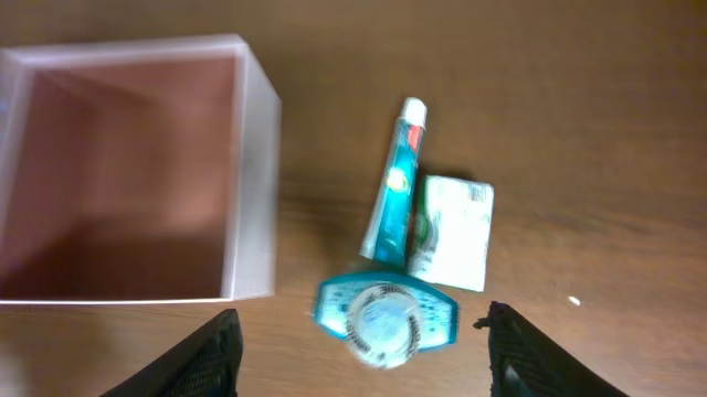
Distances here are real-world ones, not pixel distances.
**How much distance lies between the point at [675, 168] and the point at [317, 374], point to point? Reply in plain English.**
approx 35.5cm

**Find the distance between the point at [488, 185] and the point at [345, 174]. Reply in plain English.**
It comes to 12.9cm.

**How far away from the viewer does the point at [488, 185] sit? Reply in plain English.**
That's 31.9cm.

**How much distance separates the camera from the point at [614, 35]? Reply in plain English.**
It's roughly 34.1cm from the lens.

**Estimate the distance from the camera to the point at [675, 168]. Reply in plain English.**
Somewhere near 30.8cm.

